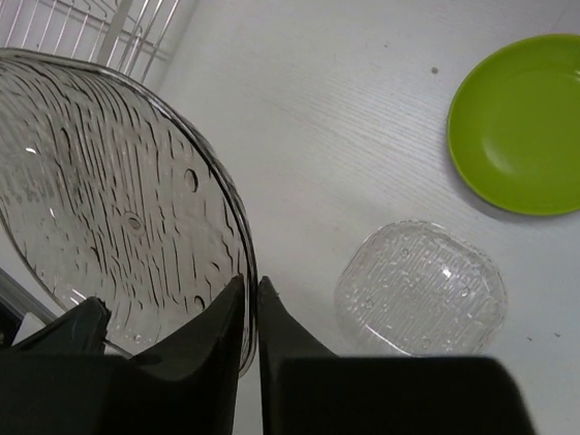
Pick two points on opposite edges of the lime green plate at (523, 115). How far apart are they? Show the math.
True size ≈ 15.0 cm
Edges: (523, 40), (523, 213)
Apparent size = 213 − 40 = 173 px
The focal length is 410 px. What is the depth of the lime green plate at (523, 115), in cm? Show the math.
Distance from the camera = focal length × true size / apparent size = 410 × 15.0 / 173 = 35.5 cm
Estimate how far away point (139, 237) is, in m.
0.181
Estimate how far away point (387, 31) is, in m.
0.407
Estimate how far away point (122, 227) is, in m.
0.182
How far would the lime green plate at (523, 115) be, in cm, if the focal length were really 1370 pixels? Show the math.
Distance from the camera = focal length × true size / apparent size = 1370 × 15.0 / 173 = 118.8 cm
